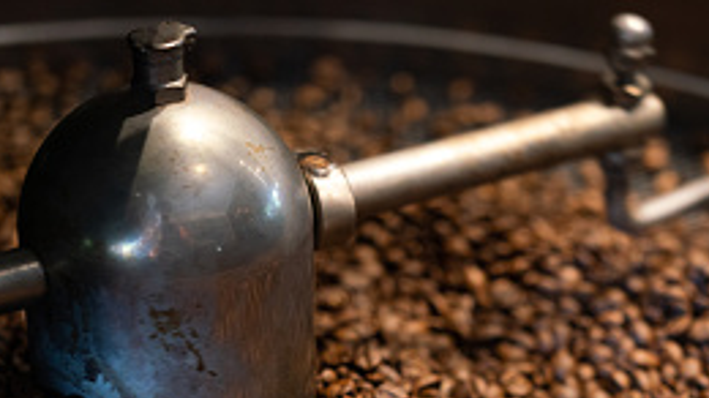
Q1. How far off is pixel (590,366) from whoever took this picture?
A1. Pixel (590,366) has a depth from the camera of 0.621 metres.

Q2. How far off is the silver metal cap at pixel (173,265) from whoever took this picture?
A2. The silver metal cap at pixel (173,265) has a depth from the camera of 0.498 metres.

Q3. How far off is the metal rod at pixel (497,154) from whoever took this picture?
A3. The metal rod at pixel (497,154) has a depth from the camera of 0.598 metres.

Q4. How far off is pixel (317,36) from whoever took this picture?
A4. Pixel (317,36) has a depth from the camera of 0.762 metres.

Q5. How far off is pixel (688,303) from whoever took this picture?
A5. Pixel (688,303) has a depth from the camera of 0.640 metres.

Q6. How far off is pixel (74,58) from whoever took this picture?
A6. Pixel (74,58) has a depth from the camera of 0.752 metres.

